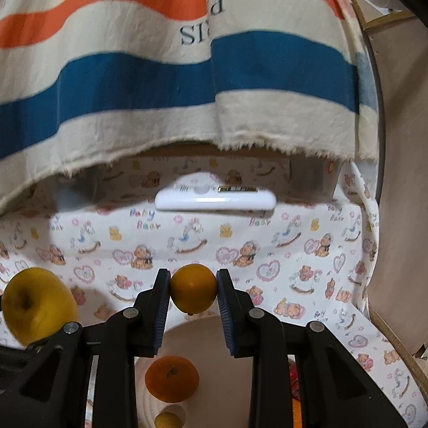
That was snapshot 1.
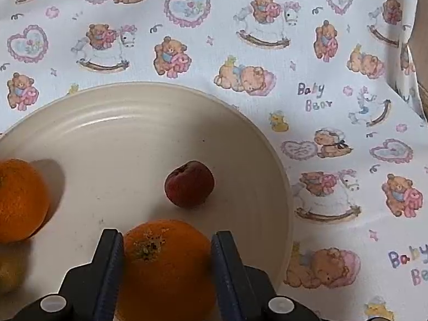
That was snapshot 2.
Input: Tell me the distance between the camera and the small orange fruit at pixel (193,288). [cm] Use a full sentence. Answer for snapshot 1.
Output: The small orange fruit at pixel (193,288) appears at a camera distance of 10.8 centimetres.
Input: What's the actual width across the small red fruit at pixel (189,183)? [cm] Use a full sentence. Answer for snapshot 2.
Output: A gripper closing on the small red fruit at pixel (189,183) needs an opening of about 2.6 centimetres.
